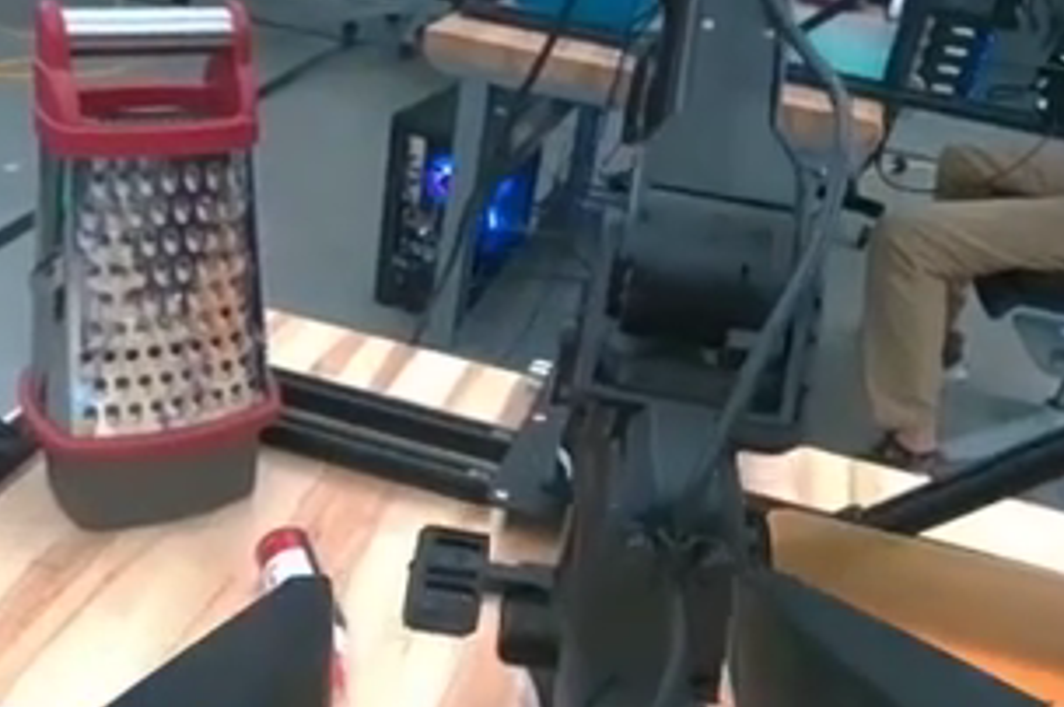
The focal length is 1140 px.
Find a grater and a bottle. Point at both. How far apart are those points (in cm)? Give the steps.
Grater: at (148, 393), depth ≈ 68.0 cm
Bottle: at (281, 551), depth ≈ 66.6 cm
Offset in the image plane ≈ 12.4 cm
Depth offset = 68.0 − 66.6 = 1.4 cm
Total distance = √(offset in the image plane² + depth offset²) = √(12.4² + 1.4²) = 12.5 cm
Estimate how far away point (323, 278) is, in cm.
295.7
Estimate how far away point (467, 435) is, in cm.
83.6
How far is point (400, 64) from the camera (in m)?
4.85
